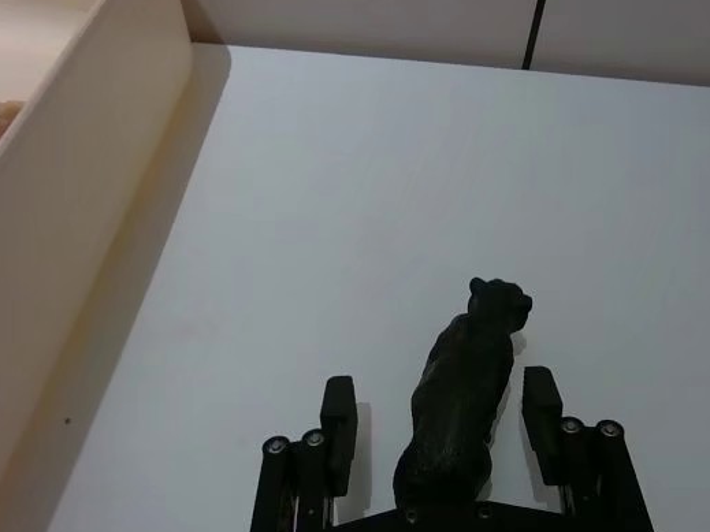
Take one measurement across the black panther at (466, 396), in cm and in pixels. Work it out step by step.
Actual size ≈ 2.5 cm
Endpoints: (417, 385), (500, 405)
Size in the image = √((500 − 417)² + (405 − 385)²) = 85 px
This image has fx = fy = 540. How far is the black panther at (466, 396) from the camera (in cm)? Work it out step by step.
Distance from the camera = focal length × actual size / size in the image = 540 × 2.5 / 85 = 15.9 cm
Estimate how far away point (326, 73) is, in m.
0.292
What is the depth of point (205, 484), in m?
0.178
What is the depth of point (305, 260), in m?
0.230
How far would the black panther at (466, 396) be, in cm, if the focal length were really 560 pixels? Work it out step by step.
Distance from the camera = focal length × actual size / size in the image = 560 × 2.5 / 85 = 16.5 cm
